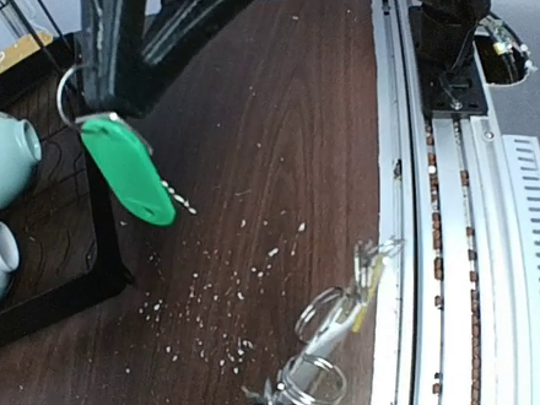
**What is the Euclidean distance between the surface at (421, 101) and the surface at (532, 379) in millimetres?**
286 millimetres.

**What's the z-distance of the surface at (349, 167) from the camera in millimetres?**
379 millimetres.

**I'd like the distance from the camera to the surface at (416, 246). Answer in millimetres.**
331 millimetres.

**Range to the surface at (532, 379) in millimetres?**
244 millimetres.

